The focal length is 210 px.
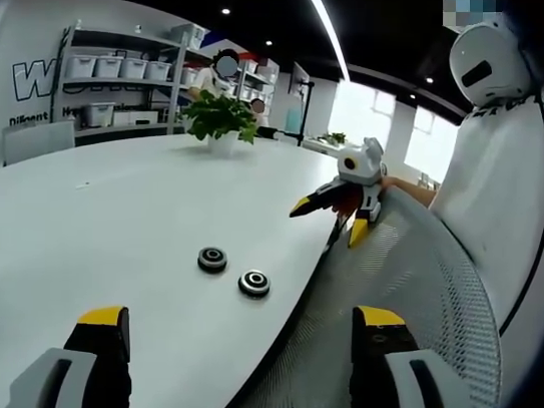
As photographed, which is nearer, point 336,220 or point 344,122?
point 336,220

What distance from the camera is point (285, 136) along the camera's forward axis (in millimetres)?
2205

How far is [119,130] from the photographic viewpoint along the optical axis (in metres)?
1.807

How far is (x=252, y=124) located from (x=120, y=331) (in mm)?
999

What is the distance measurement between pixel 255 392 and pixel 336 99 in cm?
596.7

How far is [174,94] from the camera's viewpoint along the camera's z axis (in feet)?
7.156

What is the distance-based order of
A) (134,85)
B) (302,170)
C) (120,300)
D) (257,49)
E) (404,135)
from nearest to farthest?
(120,300), (302,170), (134,85), (257,49), (404,135)

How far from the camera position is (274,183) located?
2.389 feet

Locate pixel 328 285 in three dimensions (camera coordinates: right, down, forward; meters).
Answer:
(0.089, 0.123, 0.303)

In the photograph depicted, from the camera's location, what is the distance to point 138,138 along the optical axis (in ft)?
3.478

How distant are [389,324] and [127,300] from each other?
10.62 inches

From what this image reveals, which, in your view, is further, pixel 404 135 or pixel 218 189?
pixel 404 135

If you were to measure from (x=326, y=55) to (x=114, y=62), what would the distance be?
14.504ft

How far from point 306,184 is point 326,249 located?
16.19 inches

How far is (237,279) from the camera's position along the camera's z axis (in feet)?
0.958

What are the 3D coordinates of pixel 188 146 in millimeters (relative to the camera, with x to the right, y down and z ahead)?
(-435, -309, 1038)

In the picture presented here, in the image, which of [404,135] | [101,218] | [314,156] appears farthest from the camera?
[404,135]

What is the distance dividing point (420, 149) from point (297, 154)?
468.3 cm

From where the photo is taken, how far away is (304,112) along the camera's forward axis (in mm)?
2209

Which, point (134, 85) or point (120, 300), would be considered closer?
point (120, 300)

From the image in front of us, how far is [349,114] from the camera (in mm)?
4965

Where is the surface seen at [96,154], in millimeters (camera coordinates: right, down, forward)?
(-755, -228, 675)

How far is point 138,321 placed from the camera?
17.8 centimetres
